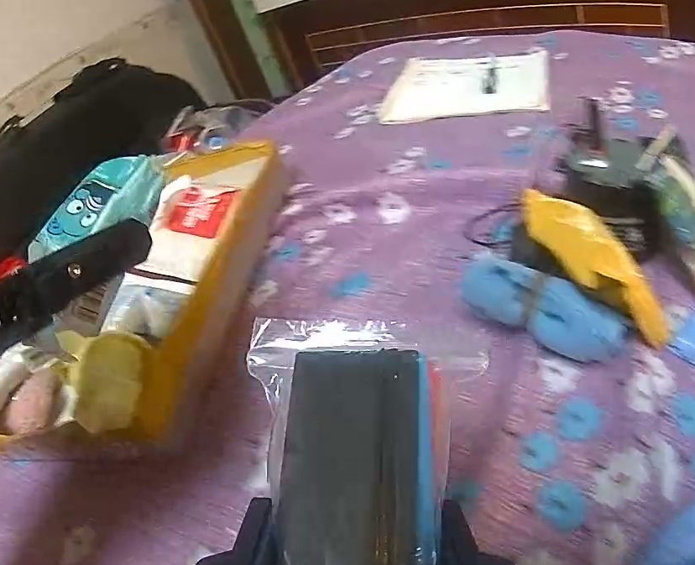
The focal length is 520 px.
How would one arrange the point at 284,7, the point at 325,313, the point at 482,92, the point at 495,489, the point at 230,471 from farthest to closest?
the point at 284,7 > the point at 482,92 > the point at 325,313 > the point at 230,471 > the point at 495,489

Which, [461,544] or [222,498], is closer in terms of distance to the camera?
[461,544]

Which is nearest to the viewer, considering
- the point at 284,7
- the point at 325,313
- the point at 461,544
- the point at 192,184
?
the point at 461,544

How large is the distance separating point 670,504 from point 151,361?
245mm

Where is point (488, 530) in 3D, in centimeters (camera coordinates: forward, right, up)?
(17.3, 5.4, -9.2)

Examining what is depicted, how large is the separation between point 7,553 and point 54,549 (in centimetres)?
4.7

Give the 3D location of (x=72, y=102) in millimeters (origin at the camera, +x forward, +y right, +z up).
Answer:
(1303, -793, 566)

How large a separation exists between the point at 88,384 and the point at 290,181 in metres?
0.278

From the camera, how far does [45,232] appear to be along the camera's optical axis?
0.196m

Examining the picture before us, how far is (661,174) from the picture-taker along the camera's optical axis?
0.217 metres

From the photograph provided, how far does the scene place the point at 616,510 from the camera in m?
0.161

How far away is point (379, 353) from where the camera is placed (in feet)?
0.433

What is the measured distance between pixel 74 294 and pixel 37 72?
160.4cm

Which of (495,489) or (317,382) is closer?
(317,382)

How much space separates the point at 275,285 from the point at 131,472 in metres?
0.154

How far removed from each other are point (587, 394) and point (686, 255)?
0.093m

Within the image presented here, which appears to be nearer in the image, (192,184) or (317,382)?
(317,382)

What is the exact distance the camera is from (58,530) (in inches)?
9.12

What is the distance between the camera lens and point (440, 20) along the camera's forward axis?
118.7 cm

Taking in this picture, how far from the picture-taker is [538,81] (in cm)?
50.4

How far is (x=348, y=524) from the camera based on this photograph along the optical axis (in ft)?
0.322

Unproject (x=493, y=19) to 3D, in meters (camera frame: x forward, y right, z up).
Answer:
(1.116, 0.347, 0.660)

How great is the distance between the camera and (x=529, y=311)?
0.735 feet
